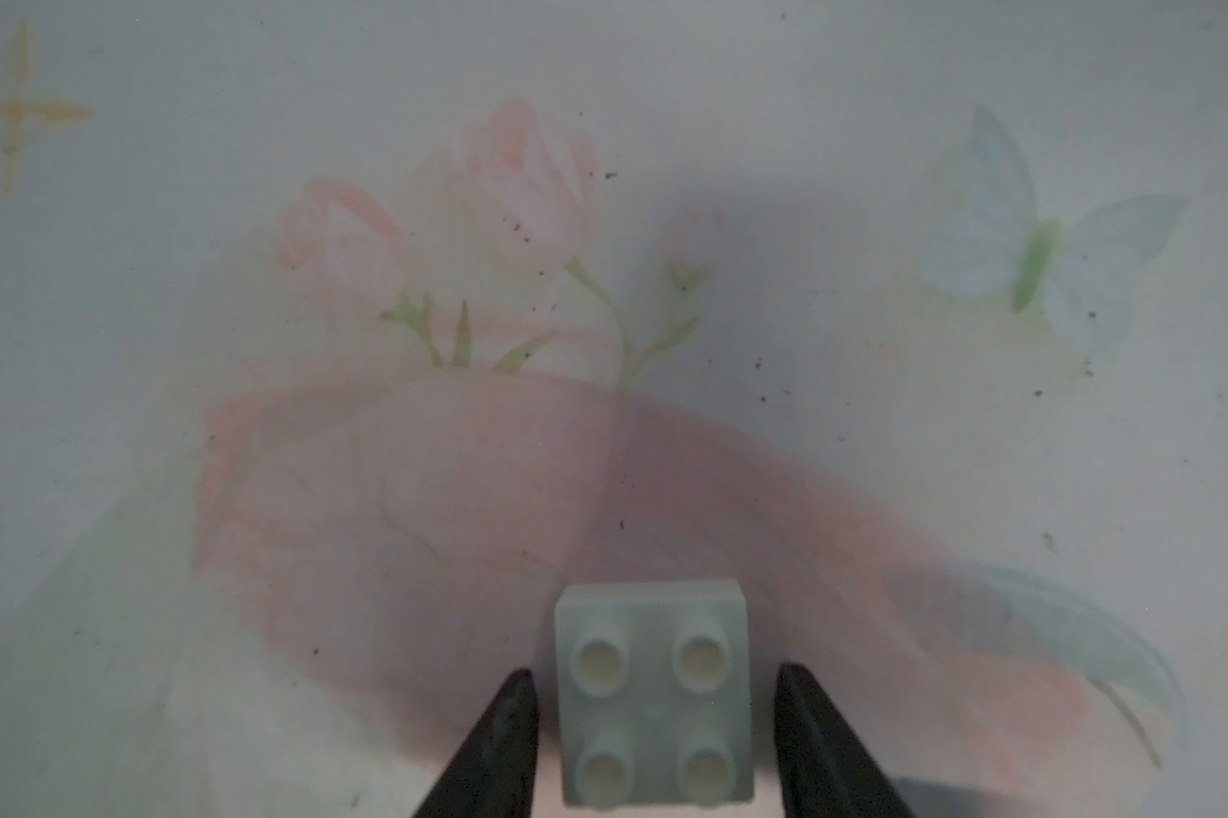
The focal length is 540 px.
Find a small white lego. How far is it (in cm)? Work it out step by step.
Pixel: (650, 641)
Edges: (559, 698), (750, 691)
Apparent size = √((750 - 559)² + (698 - 691)²) = 191 px
Actual size ≈ 3.2 cm
Depth = focal length · actual size / apparent size = 540 · 3.2 / 191 = 9.0 cm
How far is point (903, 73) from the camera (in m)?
0.101
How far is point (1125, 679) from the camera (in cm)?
9.6
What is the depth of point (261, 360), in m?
0.104
